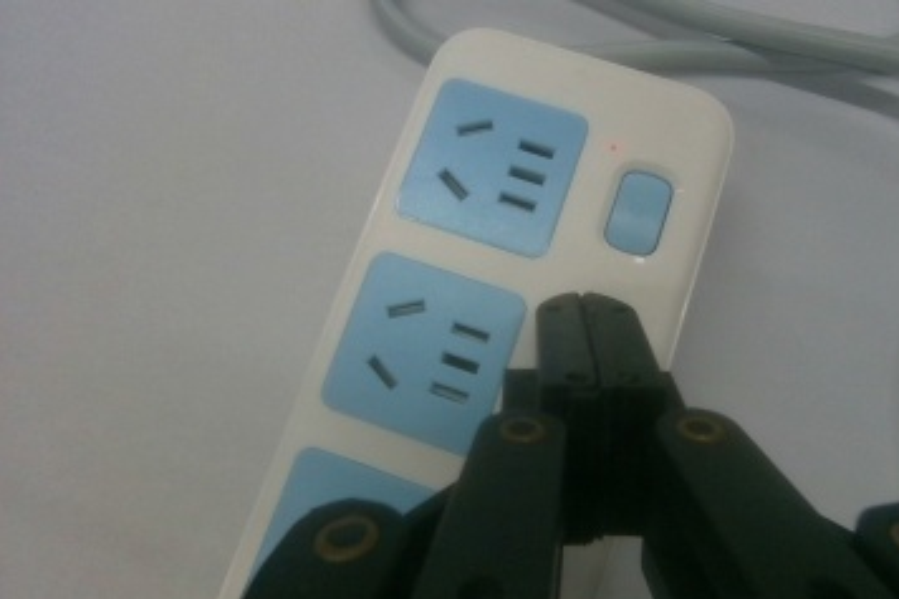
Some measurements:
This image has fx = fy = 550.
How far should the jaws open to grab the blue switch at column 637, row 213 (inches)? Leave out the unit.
0.4
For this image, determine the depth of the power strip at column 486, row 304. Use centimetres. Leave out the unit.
11.2
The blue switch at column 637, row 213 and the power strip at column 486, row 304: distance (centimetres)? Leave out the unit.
3.7
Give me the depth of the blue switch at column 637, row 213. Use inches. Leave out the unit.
4.5
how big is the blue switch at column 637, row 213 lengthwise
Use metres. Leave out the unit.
0.018
